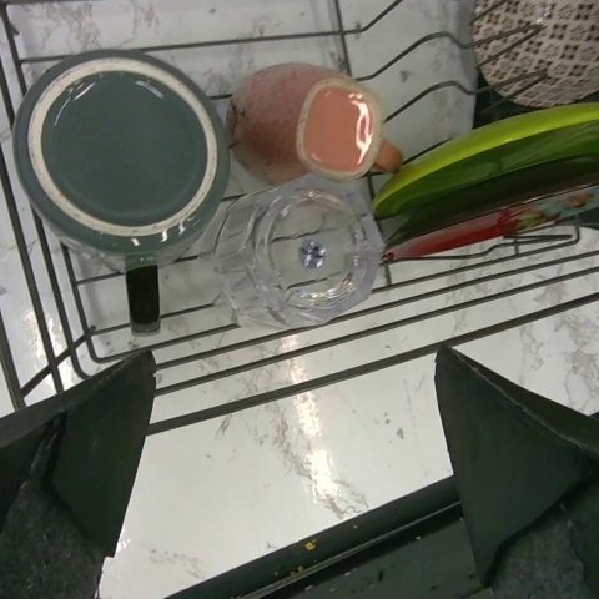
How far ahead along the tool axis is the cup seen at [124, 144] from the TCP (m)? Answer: ~0.090 m
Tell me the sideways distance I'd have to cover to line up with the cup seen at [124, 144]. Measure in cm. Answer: 6.7 cm to the left
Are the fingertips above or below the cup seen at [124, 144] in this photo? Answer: below
